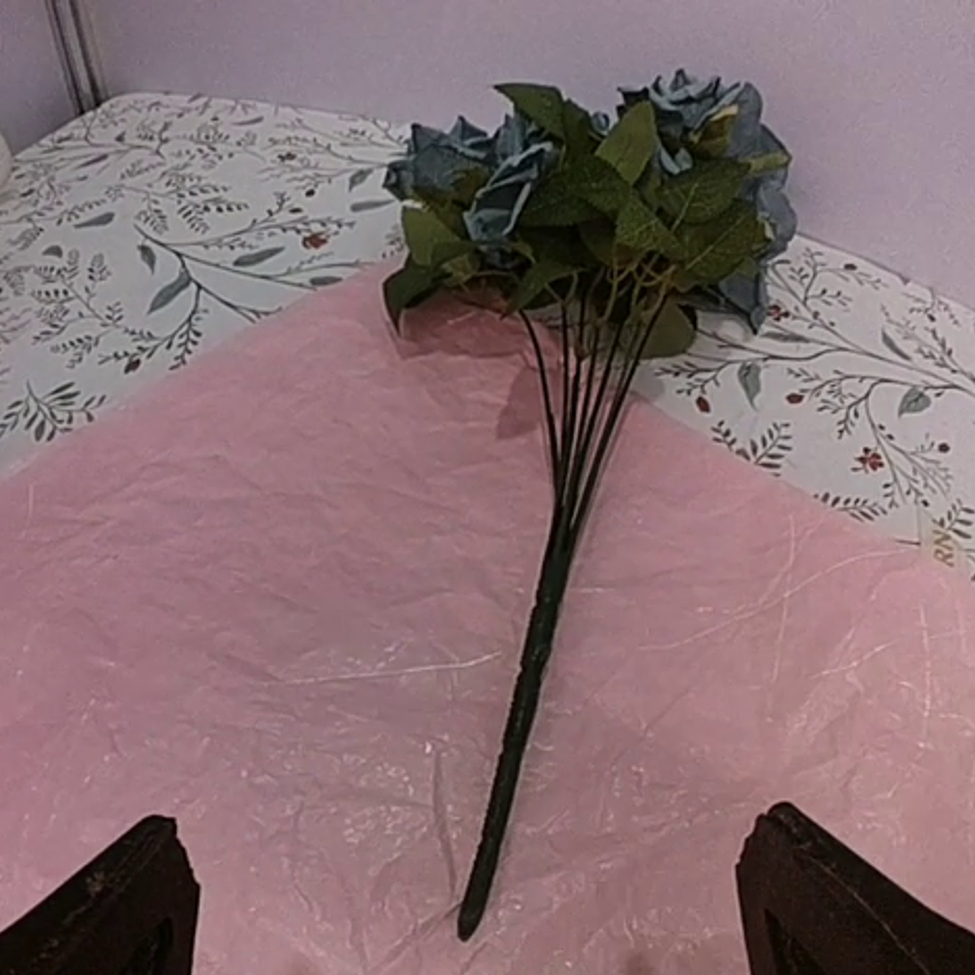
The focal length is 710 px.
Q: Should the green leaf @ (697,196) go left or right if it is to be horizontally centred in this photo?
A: Left
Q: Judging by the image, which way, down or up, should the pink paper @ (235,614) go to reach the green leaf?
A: Up
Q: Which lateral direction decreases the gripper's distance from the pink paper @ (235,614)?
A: Left
